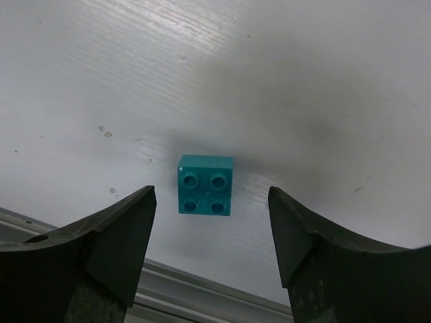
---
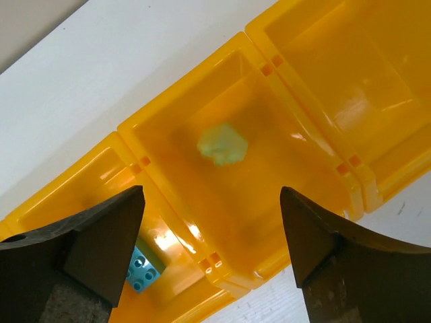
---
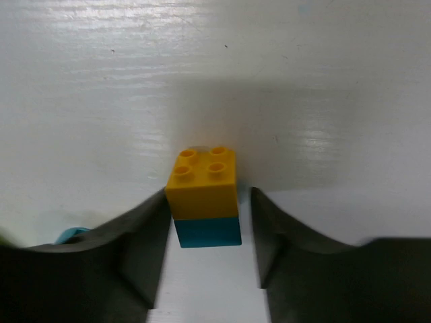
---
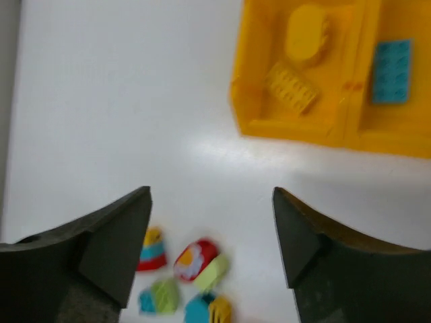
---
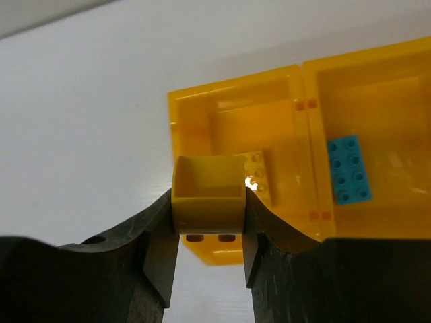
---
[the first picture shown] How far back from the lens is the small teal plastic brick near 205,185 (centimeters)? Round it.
15
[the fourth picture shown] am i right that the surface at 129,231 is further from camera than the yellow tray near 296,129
Nope
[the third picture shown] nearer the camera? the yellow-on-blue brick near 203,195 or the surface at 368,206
yellow-on-blue brick near 203,195
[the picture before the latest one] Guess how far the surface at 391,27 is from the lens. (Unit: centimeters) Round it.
29
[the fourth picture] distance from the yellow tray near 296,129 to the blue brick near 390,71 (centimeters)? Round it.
12
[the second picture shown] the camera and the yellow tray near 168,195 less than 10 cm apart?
Nope
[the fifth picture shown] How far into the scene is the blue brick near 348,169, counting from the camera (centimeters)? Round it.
25
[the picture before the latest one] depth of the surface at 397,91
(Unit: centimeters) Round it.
28
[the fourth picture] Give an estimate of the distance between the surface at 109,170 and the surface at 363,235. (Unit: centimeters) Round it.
48
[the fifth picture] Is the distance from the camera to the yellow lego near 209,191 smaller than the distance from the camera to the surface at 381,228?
Yep
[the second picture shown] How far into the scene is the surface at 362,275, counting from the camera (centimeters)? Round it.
6
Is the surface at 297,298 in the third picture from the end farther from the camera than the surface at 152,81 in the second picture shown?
Nope
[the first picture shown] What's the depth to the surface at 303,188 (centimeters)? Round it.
17
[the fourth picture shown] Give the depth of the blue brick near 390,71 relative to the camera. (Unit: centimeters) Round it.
28
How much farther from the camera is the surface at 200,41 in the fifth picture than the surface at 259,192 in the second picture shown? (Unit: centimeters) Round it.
5
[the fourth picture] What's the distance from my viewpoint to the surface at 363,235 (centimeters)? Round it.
8
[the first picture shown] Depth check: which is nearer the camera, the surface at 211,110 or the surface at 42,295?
surface at 42,295
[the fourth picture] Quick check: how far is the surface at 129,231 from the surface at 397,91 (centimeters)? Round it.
30
